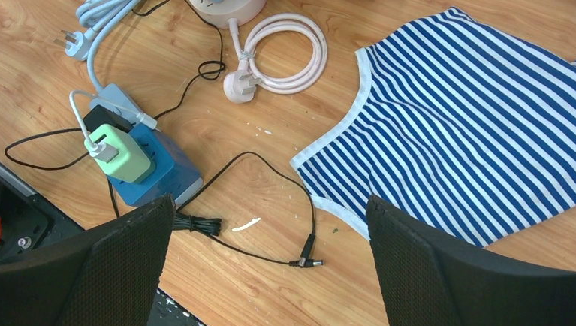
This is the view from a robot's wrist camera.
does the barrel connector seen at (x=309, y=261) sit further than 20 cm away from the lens yes
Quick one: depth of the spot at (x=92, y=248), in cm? 8.6 cm, roughly.
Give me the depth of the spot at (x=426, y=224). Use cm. It's 10.8 cm away.
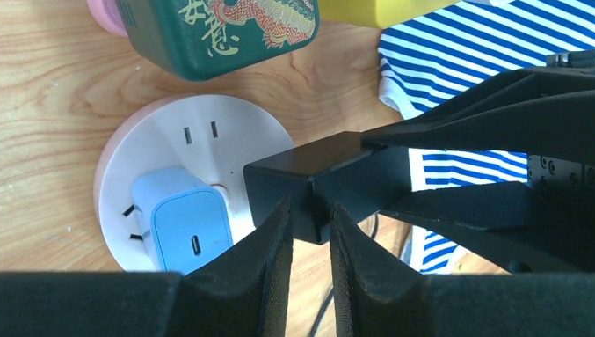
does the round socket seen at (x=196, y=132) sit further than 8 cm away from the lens yes
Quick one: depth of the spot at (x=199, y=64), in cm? 11.5 cm, roughly.
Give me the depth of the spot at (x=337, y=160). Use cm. It's 15.9 cm away.
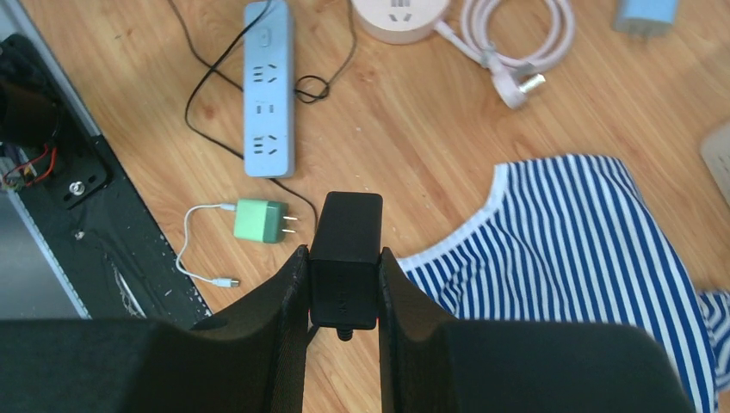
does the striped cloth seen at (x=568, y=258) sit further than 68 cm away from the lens no
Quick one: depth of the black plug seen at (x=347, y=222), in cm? 14.4 cm, roughly.
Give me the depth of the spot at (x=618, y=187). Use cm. It's 32.1 cm away.
